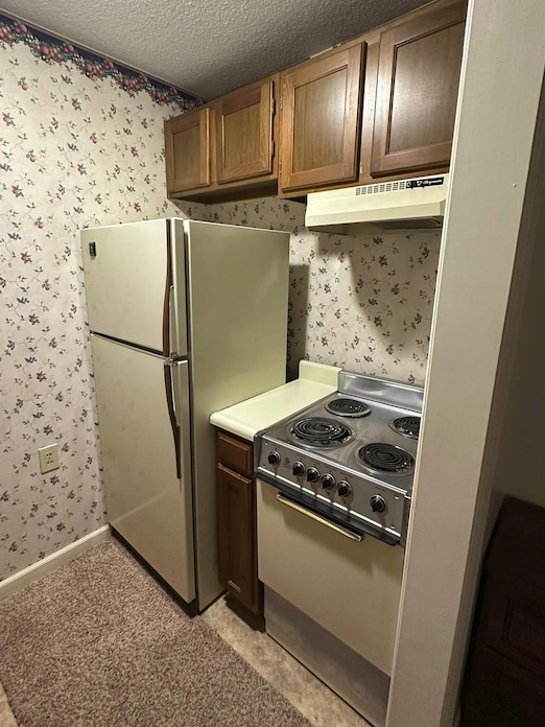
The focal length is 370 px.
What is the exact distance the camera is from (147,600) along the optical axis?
181cm

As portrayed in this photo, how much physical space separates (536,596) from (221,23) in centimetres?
222

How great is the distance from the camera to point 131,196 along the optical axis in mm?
1897

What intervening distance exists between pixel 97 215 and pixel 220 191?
64 cm

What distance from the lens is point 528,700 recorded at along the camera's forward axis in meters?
1.16

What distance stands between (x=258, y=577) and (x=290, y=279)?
4.77 feet

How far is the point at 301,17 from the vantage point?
1343 millimetres

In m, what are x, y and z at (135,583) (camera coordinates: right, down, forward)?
(-0.70, 1.10, 1.90)

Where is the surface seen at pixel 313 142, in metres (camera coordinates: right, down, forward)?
(0.16, -0.86, 1.38)

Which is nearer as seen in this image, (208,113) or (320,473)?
(320,473)

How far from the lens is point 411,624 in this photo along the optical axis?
961mm

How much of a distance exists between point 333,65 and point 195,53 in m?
0.74

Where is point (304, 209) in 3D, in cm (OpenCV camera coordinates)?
(16, -81, 189)

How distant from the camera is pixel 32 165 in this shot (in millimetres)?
1534

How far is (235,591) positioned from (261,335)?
1144 mm

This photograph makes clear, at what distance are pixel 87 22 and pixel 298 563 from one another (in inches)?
89.4

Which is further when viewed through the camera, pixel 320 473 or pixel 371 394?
pixel 371 394

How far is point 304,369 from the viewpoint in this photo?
2.01 meters

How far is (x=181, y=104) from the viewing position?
78.3 inches

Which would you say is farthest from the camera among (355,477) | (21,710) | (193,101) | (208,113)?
(193,101)

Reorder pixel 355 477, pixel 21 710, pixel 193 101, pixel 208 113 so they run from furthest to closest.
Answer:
pixel 193 101
pixel 208 113
pixel 21 710
pixel 355 477

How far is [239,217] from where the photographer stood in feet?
7.22

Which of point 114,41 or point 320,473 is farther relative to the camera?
point 114,41
